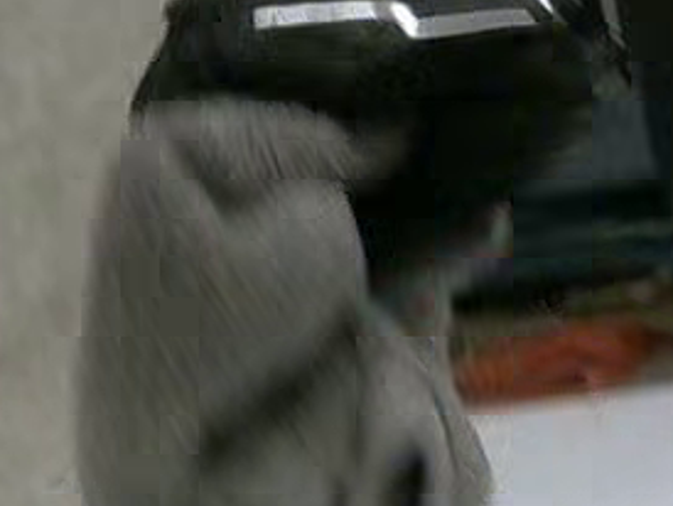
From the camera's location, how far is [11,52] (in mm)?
791

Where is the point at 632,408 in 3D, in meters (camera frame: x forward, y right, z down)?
(0.580, 0.163, 0.086)

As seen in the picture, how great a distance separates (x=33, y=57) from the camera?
80.6cm

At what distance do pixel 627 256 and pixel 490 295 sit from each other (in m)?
0.086

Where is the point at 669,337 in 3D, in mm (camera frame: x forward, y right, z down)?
(610, 194, 48)

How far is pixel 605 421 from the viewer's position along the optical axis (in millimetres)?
580

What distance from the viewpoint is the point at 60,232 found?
79.6 cm

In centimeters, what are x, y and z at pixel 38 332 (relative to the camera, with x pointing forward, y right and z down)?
(76.0, -23.9, 6.5)

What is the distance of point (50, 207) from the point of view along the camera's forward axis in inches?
31.17

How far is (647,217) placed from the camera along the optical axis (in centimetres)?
55.7

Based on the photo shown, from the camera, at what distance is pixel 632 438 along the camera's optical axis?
0.555 metres

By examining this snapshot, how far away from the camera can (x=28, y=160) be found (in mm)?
784

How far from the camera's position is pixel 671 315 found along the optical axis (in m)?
0.578
